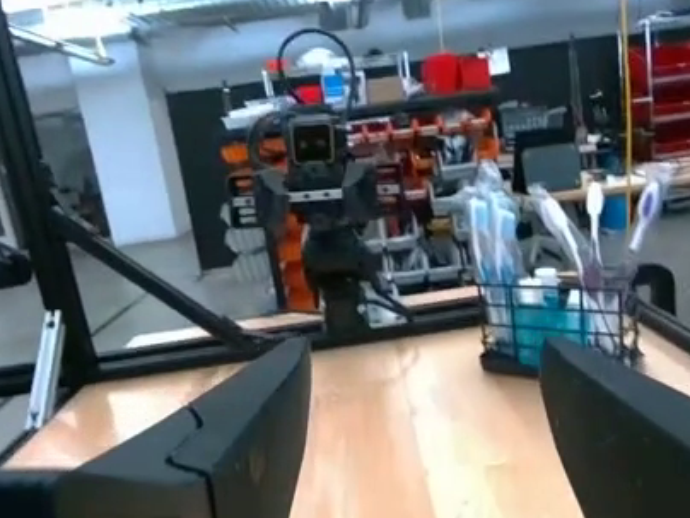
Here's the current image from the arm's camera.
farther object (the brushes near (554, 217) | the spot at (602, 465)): the brushes near (554, 217)
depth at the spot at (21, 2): 4.57 metres
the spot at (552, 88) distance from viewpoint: 4.73 metres
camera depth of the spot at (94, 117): 5.34 metres
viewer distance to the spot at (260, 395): 0.08 metres
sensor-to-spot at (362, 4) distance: 4.64 metres
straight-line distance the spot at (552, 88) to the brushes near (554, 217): 4.76 metres
